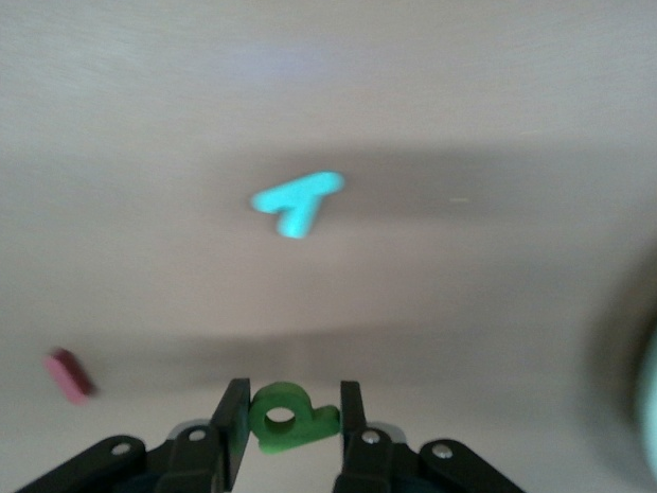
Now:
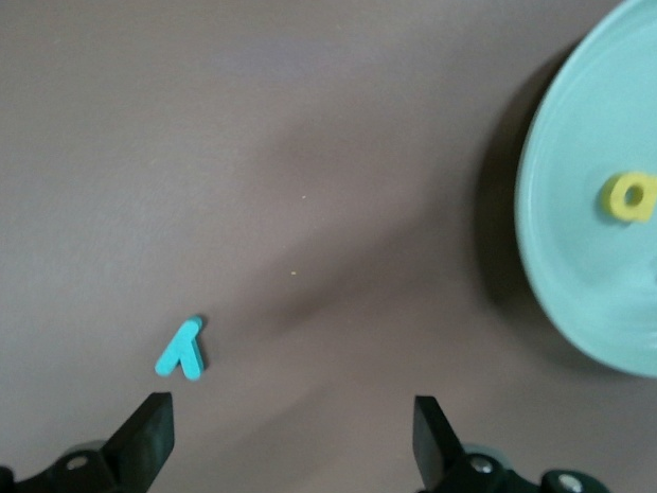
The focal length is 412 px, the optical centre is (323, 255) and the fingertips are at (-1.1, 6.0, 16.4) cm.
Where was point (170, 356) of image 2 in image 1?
[279, 197]
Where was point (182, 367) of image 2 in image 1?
[288, 216]
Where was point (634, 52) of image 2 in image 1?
out of view
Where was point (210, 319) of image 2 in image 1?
[349, 186]
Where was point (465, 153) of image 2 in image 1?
out of view
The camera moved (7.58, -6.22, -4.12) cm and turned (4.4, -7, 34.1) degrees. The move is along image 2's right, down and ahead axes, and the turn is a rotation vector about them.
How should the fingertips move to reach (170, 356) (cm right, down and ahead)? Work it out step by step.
In image 1: (279, 197)
Lens distortion: small
Corrected for the turn = (279, 197) rotated by (-4.4, 7, -34.1) degrees = (311, 247)
Shift in x = 311 - 170 = 141 px
Pixels from centre = 311 - 323 = -12 px
Depth = (focal length × move right - pixels from centre × move ahead) / shift = (412 × 7.58 - (-12) × (-4.12)) / 141 = (3122.96 - 49.44) / 141 = 3073.52 / 141 = 21.8 cm
Right of the camera = (x - centre x) × depth / focal length = (170 - 323) × 21.8 / 412 = -8.1 cm
Down from the camera = (y - centre y) × depth / focal length = (356 - 255) × 21.8 / 412 = 5.3 cm
From the fingertips = (right, down, depth) - fingertips = (-8.1, 5.3, 21.8) - (-1.1, 6.0, 16.4) = (-7.0, -0.7, 5.4) cm
If I closed now, would that point be between the fingertips? no
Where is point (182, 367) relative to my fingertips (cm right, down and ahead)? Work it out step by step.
In image 1: (288, 216)
Lens distortion: small
Corrected for the turn = (288, 216) rotated by (-4.4, 7, -34.1) degrees = (329, 258)
Shift in x = 329 - 182 = 147 px
Pixels from centre = 329 - 323 = 6 px
Depth = (focal length × move right - pixels from centre × move ahead) / shift = (412 × 7.58 - 6 × (-4.12)) / 147 = (3122.96 - (-24.72)) / 147 = 3147.68 / 147 = 21.4 cm
Right of the camera = (x - centre x) × depth / focal length = (182 - 323) × 21.4 / 412 = -7.3 cm
Down from the camera = (y - centre y) × depth / focal length = (367 - 255) × 21.4 / 412 = 5.8 cm
From the fingertips = (right, down, depth) - fingertips = (-7.3, 5.8, 21.4) - (-1.1, 6.0, 16.4) = (-6.2, -0.2, 5.0) cm
If I closed now, would that point be between the fingertips? no
